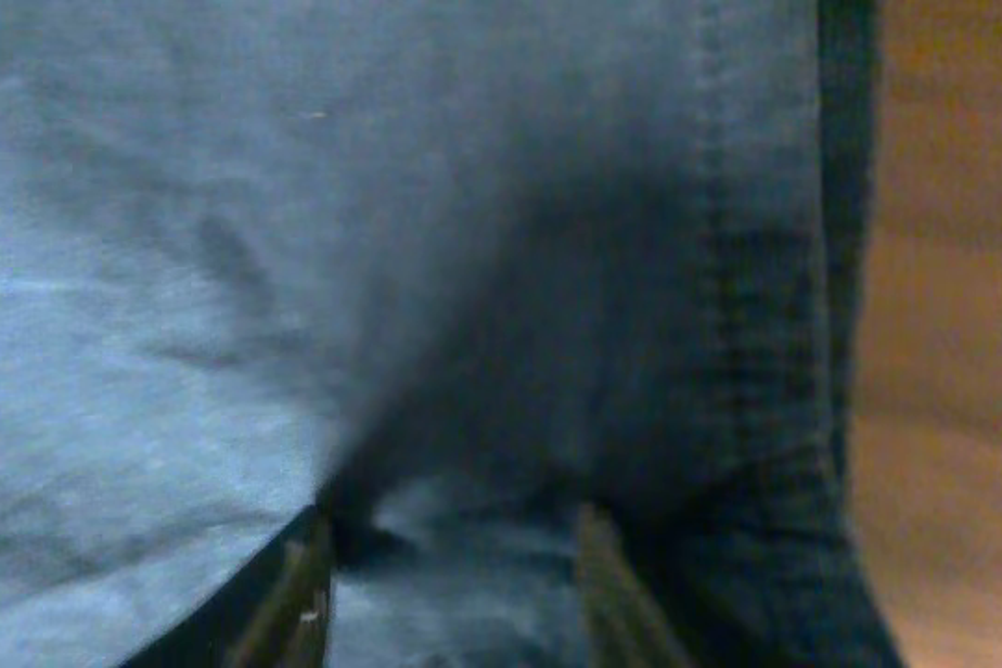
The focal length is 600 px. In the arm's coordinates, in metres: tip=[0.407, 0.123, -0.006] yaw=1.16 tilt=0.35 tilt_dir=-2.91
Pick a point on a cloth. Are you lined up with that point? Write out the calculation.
Cloth: pixel (282, 234)
Going straight down, the gripper lands at: (461, 530)
Offset right in the picture ≈ -0.030 m
Offset up in the picture ≈ 0.050 m
Picture right, in the arm's axes = (cos(yaw), sin(yaw)) = (cos(1.16), sin(1.16)) = (0.399, 0.917)
Picture up, in the arm's axes = (-sin(yaw), cos(yaw)) = (-0.917, 0.399)
Move = offset right × picture right + offset up × picture up = -0.030 × (0.399, 0.917) + 0.050 × (-0.917, 0.399) = (-0.058, -0.008) m
Goal = tip + move = (0.407, 0.123) + (-0.058, -0.008) = (0.349, 0.115) m
Distance to move = √((-0.058)² + (-0.008)²) = 0.059 m
Lined up (within 0.02 m)? 0.059 ≥ 0.02, so no
